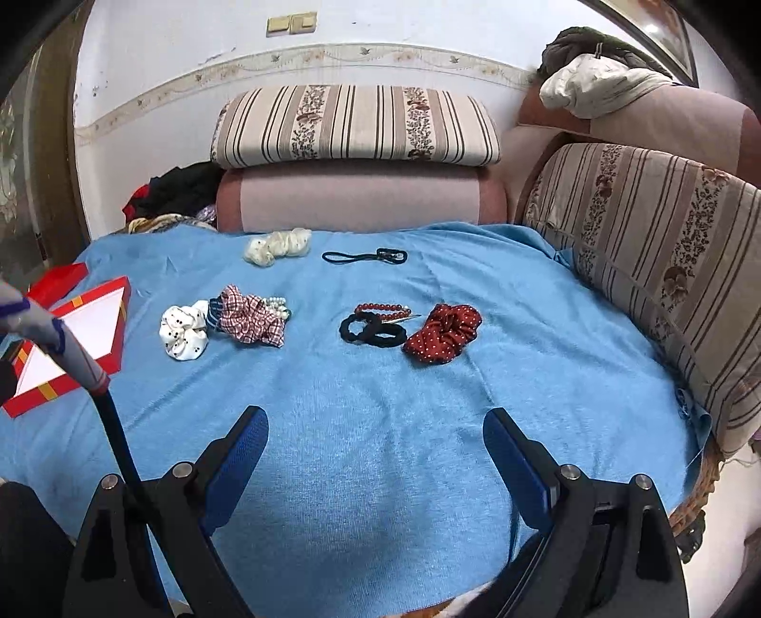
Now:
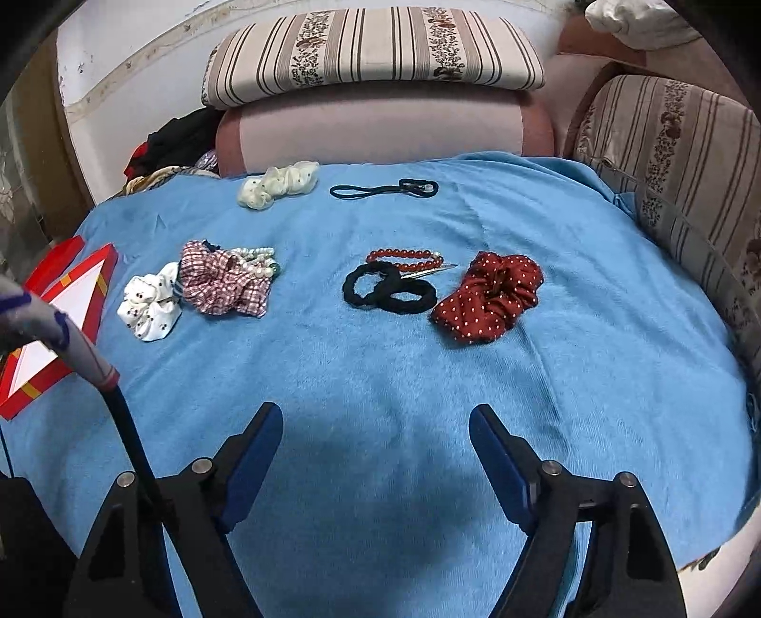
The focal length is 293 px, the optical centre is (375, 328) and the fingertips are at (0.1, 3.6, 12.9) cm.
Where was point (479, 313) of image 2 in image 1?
[435, 342]
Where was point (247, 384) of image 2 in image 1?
[275, 392]
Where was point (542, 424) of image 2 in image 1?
[481, 409]
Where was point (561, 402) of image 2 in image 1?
[496, 398]
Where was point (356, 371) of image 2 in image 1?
[354, 381]
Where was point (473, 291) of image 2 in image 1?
[431, 330]
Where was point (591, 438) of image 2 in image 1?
[520, 418]
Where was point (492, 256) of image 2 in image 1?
[444, 306]
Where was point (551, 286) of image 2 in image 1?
[490, 327]
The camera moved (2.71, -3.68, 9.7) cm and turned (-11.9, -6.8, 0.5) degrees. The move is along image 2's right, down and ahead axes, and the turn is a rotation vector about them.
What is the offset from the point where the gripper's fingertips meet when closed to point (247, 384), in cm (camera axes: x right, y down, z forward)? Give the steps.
Same point in image 1: (275, 392)
Lens distortion: small
With the camera's turn undone = (275, 392) rotated by (11.9, 6.8, -0.5) degrees = (315, 330)
Parallax in x = 315 - 247 = 68 px
Pixels from centre = 315 - 375 = -60 px
Depth = (focal length * move right - pixels from centre * move ahead) / parallax = (293 * 2.71 - (-60) * 9.7) / 68 = (794.03 - (-582)) / 68 = 1376.03 / 68 = 20.2 cm
Right of the camera ~ -9.7 cm
Down from the camera ~ 4.3 cm
From the fingertips = (right, down, depth) - fingertips = (-9.7, 4.3, 20.2) - (0.1, 3.6, 12.9) = (-9.8, 0.7, 7.3) cm
Would the fingertips close on that exact spot? no
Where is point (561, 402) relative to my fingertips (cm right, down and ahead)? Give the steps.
Same point in image 1: (496, 398)
Lens distortion: too large to triangulate
Depth by eye ~ 16.2 cm
Right of the camera ~ 12.4 cm
Down from the camera ~ 5.0 cm
From the fingertips = (right, down, depth) - fingertips = (12.4, 5.0, 16.2) - (0.1, 3.6, 12.9) = (12.3, 1.4, 3.3) cm
Would the fingertips close on that exact spot? no
